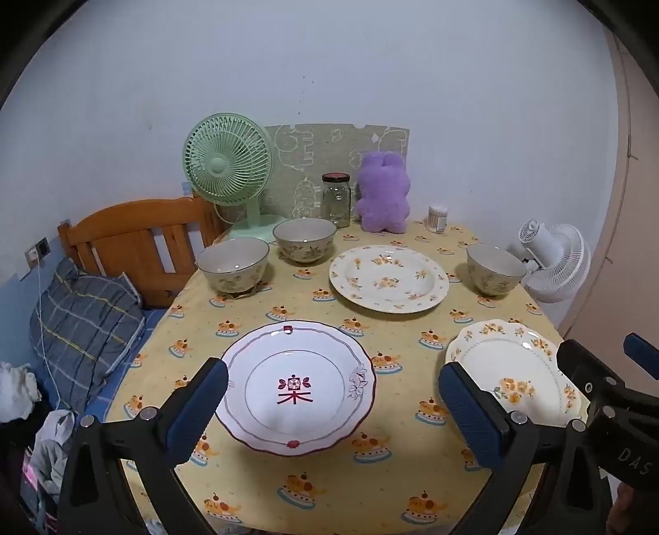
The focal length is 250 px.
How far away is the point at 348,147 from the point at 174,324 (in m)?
0.605

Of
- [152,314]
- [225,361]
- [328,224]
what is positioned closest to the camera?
[225,361]

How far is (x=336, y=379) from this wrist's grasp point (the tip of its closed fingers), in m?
0.169

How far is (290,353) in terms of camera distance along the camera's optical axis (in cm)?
31.3

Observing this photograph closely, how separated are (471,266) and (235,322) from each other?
0.411 meters

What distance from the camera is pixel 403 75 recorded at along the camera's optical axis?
19.20 inches

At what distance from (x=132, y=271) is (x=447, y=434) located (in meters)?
1.141

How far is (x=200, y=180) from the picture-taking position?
1.526 ft

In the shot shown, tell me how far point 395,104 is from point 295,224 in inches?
17.37

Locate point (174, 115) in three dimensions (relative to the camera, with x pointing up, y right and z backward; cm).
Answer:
(52.4, -48.0, -52.1)

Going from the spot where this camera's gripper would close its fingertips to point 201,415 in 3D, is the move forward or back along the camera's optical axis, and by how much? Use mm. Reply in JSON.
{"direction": "back", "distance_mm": 54}

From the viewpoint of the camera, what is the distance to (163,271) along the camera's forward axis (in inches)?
32.33

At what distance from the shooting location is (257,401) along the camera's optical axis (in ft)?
0.839

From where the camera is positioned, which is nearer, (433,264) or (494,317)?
(494,317)

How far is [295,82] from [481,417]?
75.3 cm

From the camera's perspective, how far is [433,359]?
31.0 cm

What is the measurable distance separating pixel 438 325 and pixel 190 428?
0.365m

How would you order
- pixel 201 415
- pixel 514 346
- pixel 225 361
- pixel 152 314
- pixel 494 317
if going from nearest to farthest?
pixel 201 415 → pixel 225 361 → pixel 514 346 → pixel 494 317 → pixel 152 314

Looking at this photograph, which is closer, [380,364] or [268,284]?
[380,364]

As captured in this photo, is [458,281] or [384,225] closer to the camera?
[458,281]

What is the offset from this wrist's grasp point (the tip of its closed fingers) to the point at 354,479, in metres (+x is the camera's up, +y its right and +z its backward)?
(-0.146, 0.021, -0.058)

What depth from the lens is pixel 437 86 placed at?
49.6 cm

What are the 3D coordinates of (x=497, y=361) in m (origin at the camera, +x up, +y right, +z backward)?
(-0.103, 0.228, -0.286)

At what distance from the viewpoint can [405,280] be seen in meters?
0.453

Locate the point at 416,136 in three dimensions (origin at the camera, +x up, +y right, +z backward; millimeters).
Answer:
(425, 237, -595)

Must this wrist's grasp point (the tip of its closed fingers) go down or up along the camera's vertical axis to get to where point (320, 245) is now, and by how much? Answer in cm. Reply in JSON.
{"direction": "up", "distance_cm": 11.2}

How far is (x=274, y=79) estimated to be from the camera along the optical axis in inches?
19.61
